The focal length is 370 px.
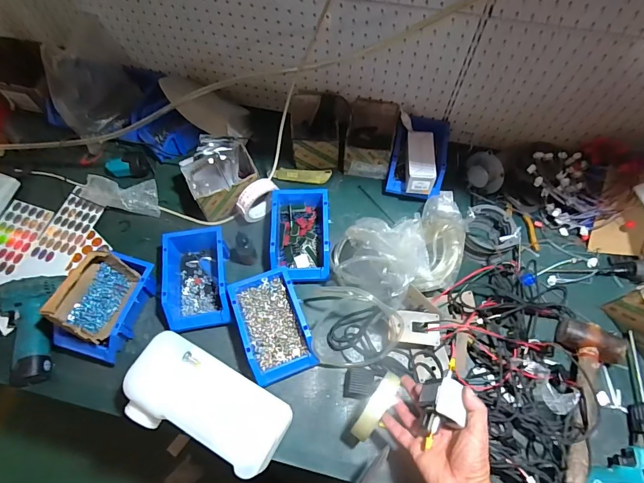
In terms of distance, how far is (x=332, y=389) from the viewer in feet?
2.21

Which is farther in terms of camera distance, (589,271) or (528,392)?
(589,271)

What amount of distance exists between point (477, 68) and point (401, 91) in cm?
15.3

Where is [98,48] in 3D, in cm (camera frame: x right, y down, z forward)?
(-52.2, -45.1, 87.1)

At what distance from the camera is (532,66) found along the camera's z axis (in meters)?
0.68

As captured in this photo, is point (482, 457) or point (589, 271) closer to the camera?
point (482, 457)

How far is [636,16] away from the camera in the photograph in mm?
567

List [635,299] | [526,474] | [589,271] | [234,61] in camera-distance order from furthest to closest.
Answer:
[234,61], [589,271], [635,299], [526,474]

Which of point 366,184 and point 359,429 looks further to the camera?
point 366,184

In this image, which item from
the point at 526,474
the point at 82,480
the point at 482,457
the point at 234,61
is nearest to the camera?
the point at 482,457

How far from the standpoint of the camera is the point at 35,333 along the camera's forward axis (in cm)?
67.8

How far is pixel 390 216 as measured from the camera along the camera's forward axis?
817mm

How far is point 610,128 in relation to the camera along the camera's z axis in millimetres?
760

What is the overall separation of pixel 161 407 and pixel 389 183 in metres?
0.59

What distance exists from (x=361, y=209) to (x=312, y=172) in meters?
0.14

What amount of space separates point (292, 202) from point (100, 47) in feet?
1.97

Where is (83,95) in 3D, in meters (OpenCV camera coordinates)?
(-0.559, -0.342, 0.874)

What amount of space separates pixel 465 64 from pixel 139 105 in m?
0.72

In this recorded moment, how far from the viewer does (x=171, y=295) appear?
0.70 metres

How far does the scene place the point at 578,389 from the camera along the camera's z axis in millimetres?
605

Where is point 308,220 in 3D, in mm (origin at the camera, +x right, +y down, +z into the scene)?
(-29, -44, 786)

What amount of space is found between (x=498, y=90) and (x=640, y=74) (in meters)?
0.22

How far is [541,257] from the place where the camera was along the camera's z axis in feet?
2.51
